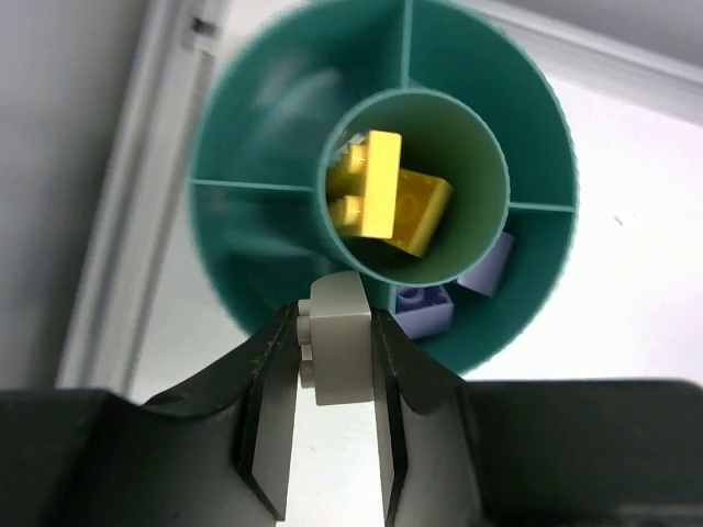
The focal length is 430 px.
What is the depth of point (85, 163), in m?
0.31
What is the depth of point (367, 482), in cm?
25.3
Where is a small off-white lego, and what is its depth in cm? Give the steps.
Pixel: (338, 354)
Endpoints: (331, 275), (340, 404)
Span in pixels = √((340 − 331)² + (404 − 275)²) = 129 px
Real span ≈ 4.2 cm
Distance from the camera = focal length × real span ÷ span in pixels = 430 × 4.2 ÷ 129 = 14.0 cm
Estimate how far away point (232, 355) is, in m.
0.10
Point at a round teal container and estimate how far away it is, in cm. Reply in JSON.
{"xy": [274, 143], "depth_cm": 21.1}
